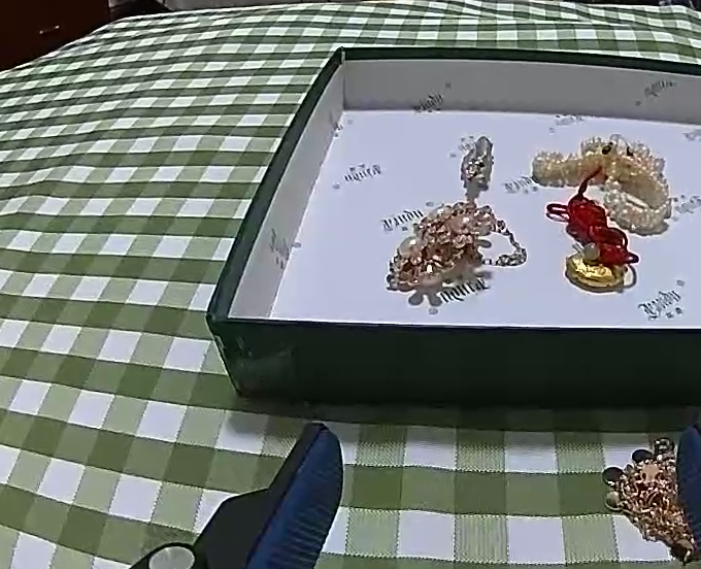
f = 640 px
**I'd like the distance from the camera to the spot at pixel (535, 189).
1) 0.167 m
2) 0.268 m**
2

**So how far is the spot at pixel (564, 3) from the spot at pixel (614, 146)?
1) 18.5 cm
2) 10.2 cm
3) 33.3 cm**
3

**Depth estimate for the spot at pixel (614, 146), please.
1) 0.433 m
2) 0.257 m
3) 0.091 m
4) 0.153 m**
2

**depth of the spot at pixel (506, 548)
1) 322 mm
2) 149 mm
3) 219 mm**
2

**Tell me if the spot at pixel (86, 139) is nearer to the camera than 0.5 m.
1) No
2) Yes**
2

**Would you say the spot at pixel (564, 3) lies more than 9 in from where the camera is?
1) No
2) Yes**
2

